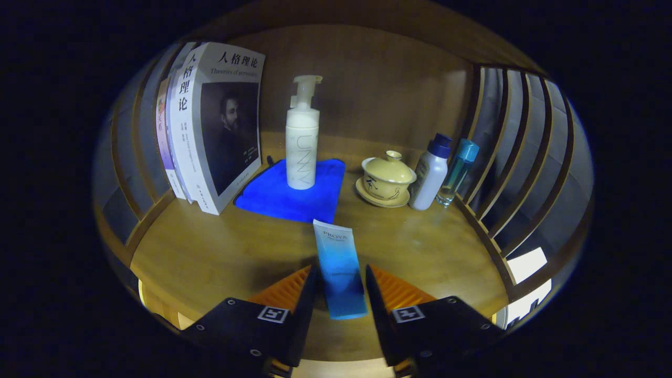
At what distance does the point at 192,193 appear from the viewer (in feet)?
0.588

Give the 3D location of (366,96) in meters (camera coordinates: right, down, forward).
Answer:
(0.045, -0.193, 0.242)

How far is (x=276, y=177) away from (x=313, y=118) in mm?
116

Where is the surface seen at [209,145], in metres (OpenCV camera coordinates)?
(-0.150, -0.067, 0.146)

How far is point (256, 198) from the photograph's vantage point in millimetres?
207

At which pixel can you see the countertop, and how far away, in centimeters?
(220,252), 14.6 centimeters

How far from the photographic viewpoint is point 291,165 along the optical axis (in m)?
0.219

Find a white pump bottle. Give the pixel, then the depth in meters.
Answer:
(302, 142), 0.196 meters

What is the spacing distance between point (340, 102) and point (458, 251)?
1.054ft

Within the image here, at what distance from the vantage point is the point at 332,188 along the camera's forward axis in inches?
9.73

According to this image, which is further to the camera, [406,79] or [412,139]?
[412,139]

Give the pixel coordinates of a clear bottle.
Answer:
(457,173)

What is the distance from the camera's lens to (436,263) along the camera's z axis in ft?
0.553

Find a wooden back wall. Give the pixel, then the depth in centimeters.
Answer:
[378,84], 22.5 centimeters

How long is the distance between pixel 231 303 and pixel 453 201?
365mm

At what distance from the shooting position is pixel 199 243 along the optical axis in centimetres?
14.7

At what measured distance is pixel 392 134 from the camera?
28.9 cm

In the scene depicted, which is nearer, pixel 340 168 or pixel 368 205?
pixel 368 205

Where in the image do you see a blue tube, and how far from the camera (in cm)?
(338,268), 12.7 cm

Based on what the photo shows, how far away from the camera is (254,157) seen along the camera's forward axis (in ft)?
0.919

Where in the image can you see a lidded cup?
(387, 177)

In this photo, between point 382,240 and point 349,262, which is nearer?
point 349,262

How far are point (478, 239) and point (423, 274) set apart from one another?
140mm
